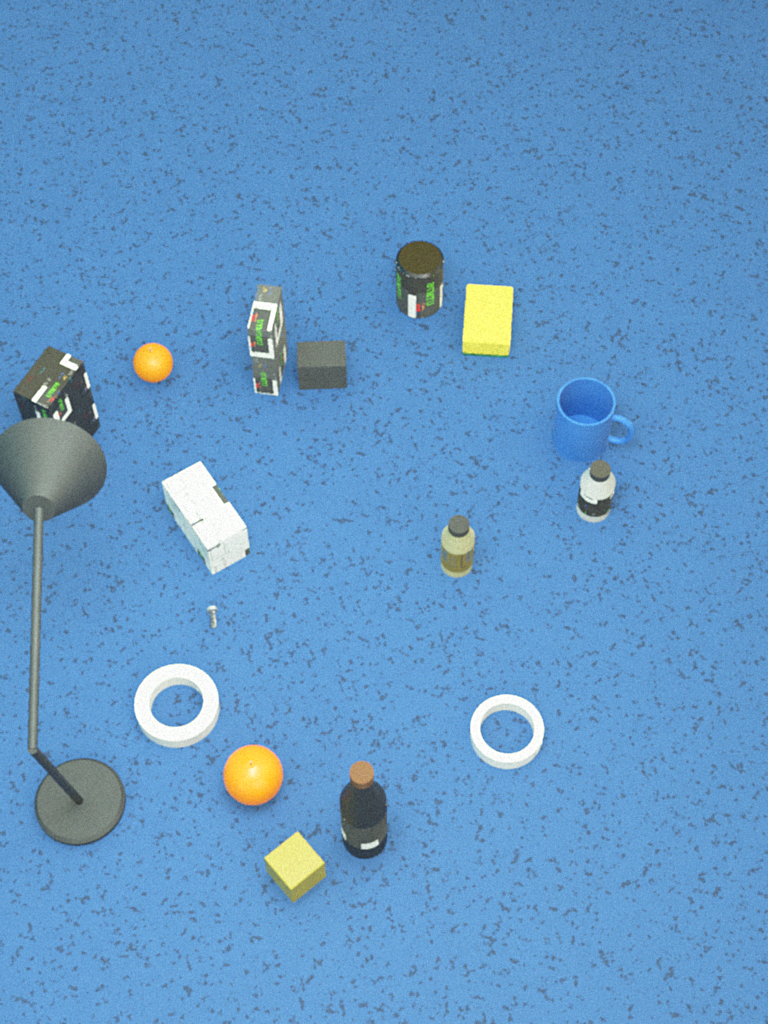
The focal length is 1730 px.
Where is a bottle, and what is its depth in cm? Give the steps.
Location: (596, 492)
Edges: (579, 487), (612, 494)
Apparent size = √((612 − 579)² + (494 − 487)²) = 34 px
Physical size ≈ 4.9 cm
Distance = focal length × physical size / apparent size = 1730 × 4.9 / 34 = 249.3 cm
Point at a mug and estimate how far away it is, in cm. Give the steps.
Location: (586, 420)
Edges: (567, 382), (602, 453)
Apparent size = √((602 − 567)² + (453 − 382)²) = 79 px
Physical size ≈ 12.0 cm
Distance = focal length × physical size / apparent size = 1730 × 12.0 / 79 = 262.8 cm
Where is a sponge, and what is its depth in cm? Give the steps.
Location: (487, 321)
Edges: (464, 319), (510, 322)
Apparent size = √((510 − 464)² + (322 − 319)²) = 46 px
Physical size ≈ 7.2 cm
Distance = focal length × physical size / apparent size = 1730 × 7.2 / 46 = 270.8 cm
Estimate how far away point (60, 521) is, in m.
2.57
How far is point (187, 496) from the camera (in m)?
2.50
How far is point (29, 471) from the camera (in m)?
2.10
